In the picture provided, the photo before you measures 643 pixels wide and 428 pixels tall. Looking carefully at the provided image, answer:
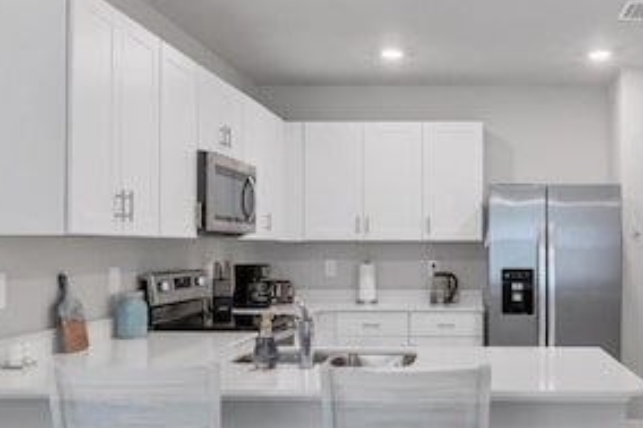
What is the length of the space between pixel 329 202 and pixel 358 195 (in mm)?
210

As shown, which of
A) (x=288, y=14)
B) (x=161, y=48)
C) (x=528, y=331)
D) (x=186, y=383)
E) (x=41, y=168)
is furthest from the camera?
(x=528, y=331)

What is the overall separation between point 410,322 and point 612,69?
221 centimetres

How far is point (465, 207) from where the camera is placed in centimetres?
549

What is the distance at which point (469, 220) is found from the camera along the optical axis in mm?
5487

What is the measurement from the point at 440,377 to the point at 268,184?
10.6 feet

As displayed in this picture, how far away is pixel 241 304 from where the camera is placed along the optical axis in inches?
211

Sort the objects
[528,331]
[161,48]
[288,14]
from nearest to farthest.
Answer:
[161,48]
[288,14]
[528,331]

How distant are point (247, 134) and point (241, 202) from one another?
51 cm

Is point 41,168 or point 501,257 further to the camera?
point 501,257

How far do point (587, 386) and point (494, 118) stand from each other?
378 cm

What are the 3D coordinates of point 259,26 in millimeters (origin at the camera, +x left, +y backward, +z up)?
(319, -4505, 1023)

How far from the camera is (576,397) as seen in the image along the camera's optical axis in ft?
7.43

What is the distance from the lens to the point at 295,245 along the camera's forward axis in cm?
606

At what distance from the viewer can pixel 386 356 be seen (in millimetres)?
3174

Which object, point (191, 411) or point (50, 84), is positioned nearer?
point (191, 411)

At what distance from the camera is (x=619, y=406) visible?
2427mm

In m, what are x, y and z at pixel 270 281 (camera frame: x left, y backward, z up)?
(0.33, -5.52, -0.46)

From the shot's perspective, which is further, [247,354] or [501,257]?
[501,257]

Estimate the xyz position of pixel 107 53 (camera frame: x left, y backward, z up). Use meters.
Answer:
(0.75, -3.05, 0.57)

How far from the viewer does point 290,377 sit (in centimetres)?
259

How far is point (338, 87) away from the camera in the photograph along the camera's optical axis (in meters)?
6.05

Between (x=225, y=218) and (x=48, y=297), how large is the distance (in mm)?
1035
